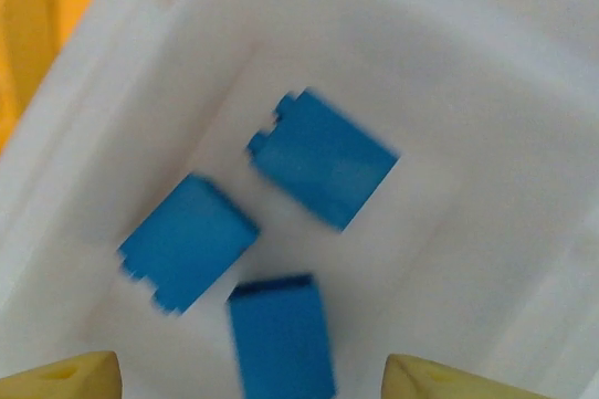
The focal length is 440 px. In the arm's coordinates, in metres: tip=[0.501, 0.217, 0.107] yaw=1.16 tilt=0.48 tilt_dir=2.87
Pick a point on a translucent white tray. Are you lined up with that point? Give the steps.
Translucent white tray: pixel (84, 143)
Going straight down, the gripper lands at: (262, 323)
Gap right in the picture: about -0.041 m
Gap up in the picture: about 0.052 m
Picture right, in the arm's axes = (cos(yaw), sin(yaw)) = (cos(1.16), sin(1.16)) = (0.399, 0.917)
Picture up, in the arm's axes = (-sin(yaw), cos(yaw)) = (-0.917, 0.399)
Move = gap right * picture right + gap up * picture up = -0.041 * (0.399, 0.917) + 0.052 * (-0.917, 0.399) = (-0.064, -0.017) m
New position = tip + move = (0.501, 0.217) + (-0.064, -0.017) = (0.437, 0.200) m
Length of the move = sqrt((-0.064)^2 + (-0.017)^2) = 0.066 m
Lined up (within 0.02 m)? 0.066 >= 0.02, so no
